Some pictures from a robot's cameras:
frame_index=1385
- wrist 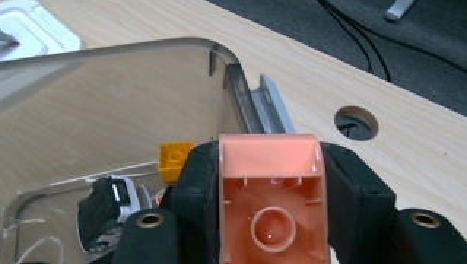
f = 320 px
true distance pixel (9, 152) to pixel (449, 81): 152.5 cm
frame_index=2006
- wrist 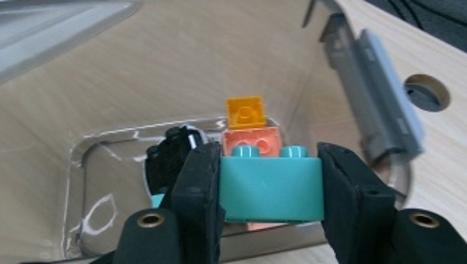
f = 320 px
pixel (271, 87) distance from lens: 28.2 cm
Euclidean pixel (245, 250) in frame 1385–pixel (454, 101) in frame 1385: 146.3 cm
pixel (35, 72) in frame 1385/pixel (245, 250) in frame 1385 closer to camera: pixel (245, 250) in frame 1385
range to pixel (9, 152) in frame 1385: 26.2 cm
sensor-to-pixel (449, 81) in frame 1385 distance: 130.8 cm
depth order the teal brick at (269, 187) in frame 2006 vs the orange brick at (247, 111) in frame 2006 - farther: the orange brick
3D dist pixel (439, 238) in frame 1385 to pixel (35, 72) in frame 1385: 24.0 cm
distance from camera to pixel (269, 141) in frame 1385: 9.5 cm
